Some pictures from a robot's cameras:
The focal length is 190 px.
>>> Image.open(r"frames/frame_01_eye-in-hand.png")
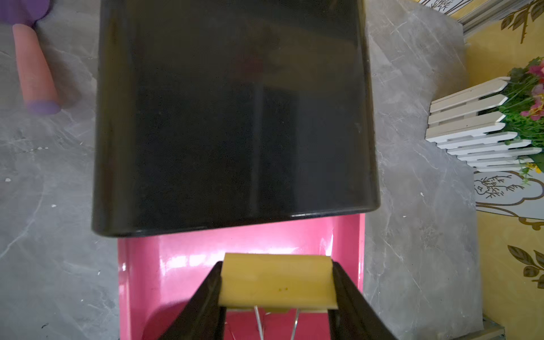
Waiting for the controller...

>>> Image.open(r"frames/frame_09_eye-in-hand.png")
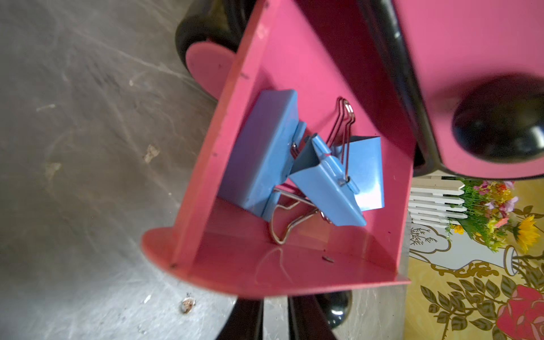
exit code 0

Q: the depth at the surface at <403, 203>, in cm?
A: 15.5
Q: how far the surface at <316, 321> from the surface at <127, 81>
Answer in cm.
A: 15.1
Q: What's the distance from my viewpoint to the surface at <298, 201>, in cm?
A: 11.5
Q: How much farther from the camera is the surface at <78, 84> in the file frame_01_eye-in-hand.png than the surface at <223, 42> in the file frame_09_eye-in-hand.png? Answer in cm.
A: 14.1
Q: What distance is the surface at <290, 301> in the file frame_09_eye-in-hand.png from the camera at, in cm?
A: 7.3
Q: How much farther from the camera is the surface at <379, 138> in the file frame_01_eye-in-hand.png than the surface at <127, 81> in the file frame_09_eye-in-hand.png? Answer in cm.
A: 27.2
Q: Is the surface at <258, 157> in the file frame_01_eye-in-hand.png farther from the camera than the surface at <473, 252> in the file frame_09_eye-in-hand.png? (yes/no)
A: No.
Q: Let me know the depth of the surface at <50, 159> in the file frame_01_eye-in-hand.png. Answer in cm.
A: 22.5
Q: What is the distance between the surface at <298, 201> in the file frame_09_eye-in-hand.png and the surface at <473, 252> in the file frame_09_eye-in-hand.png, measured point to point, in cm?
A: 69.4
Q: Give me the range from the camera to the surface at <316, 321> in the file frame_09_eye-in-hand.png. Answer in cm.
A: 6.1
